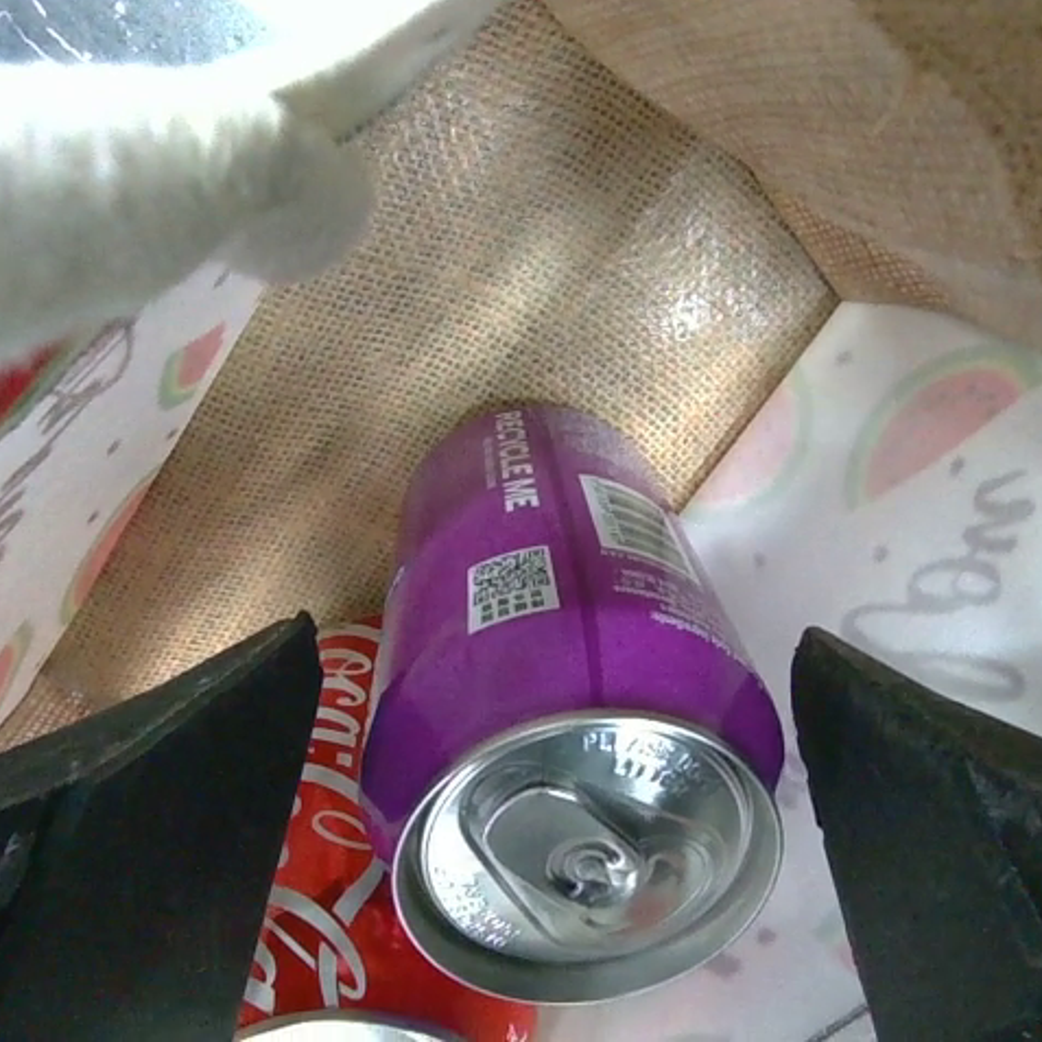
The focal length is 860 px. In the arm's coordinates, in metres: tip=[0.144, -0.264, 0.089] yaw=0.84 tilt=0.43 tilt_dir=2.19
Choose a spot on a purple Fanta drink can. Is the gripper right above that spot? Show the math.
Purple Fanta drink can: pixel (573, 763)
Where the gripper would land: (555, 632)
Error right in the image ≈ -0.001 m
Error up in the image ≈ 0.006 m (measured parallel to the ground, though from here the point appears below the landing spot)
Image right, in the arm's axes = (cos(yaw), sin(yaw)) = (cos(0.84), sin(0.84)) = (0.667, 0.745)
Image up, in the arm's axes = (-sin(yaw), cos(yaw)) = (-0.745, 0.667)
Move = error right · image right + error up · image up = -0.001 · (0.667, 0.745) + 0.006 · (-0.745, 0.667) = (-0.005, 0.003) m
New position = tip + move = (0.144, -0.264) + (-0.005, 0.003) = (0.139, -0.261) m
Distance to move = √((-0.005)² + 0.003²) = 0.006 m
Lined up (within 0.02 m)? 0.006 < 0.02, so yes
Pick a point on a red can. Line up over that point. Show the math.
Red can: pixel (335, 949)
Where the gripper would land: (555, 632)
Error right in the image ≈ -0.037 m
Error up in the image ≈ -0.034 m
Image right, in the arm's axes = (cos(yaw), sin(yaw)) = (cos(0.84), sin(0.84)) = (0.667, 0.745)
Image up, in the arm's axes = (-sin(yaw), cos(yaw)) = (-0.745, 0.667)
Move = error right · image right + error up · image up = -0.037 · (0.667, 0.745) + (-0.034) · (-0.745, 0.667) = (0.001, -0.050) m
New position = tip + move = (0.144, -0.264) + (0.001, -0.050) = (0.145, -0.314) m
Distance to move = √(0.001² + (-0.050)²) = 0.050 m
Lined up already (within 0.02 m)? 0.050 ≥ 0.02, so no
